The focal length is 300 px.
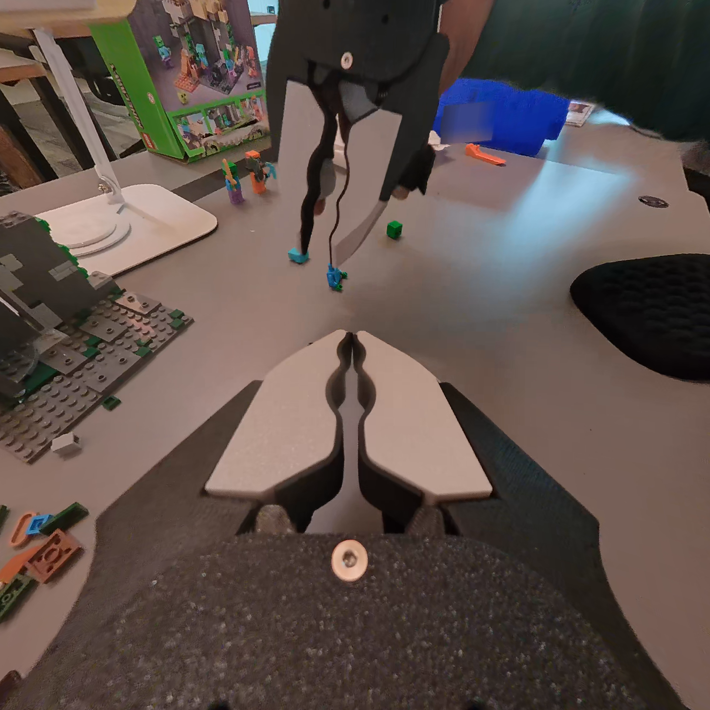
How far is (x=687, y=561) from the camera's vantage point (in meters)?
0.150

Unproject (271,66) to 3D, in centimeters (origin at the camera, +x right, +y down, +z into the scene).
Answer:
(-4.5, -15.7, 16.2)

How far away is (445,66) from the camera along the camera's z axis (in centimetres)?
17.3

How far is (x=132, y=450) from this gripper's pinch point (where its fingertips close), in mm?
150

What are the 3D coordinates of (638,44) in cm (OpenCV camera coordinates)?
(16.1, -17.6, 16.9)

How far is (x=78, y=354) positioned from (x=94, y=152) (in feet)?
0.812

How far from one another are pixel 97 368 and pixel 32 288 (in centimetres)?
7.1

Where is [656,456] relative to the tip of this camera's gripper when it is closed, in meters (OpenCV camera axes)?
(0.187, 0.072, 0.040)

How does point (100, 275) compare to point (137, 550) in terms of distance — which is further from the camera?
point (100, 275)

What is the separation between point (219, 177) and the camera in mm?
417

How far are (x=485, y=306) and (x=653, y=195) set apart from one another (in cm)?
38.4

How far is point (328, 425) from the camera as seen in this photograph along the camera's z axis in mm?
79

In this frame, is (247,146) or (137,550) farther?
(247,146)

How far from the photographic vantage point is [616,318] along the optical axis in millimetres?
238

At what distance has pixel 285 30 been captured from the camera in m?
0.152

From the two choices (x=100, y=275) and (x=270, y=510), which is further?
(x=100, y=275)

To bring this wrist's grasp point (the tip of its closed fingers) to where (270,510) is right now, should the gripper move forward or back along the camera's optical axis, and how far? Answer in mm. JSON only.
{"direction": "back", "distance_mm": 85}

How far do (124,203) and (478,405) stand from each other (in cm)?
43.5

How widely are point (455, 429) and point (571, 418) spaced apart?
0.170 meters

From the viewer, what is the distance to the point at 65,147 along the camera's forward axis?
2.206 meters

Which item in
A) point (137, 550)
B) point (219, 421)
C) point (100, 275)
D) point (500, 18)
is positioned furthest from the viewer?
point (100, 275)

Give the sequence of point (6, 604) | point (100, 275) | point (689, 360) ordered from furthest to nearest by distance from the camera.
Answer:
1. point (100, 275)
2. point (689, 360)
3. point (6, 604)

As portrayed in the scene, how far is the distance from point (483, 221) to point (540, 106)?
0.924 ft

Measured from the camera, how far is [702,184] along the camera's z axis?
1.770 ft

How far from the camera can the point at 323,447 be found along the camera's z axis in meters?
0.073

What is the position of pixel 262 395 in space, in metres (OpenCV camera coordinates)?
(-0.028, 0.012, 0.089)

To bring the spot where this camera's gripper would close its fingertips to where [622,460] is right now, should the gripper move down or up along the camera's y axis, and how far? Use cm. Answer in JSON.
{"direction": "down", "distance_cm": 7.3}
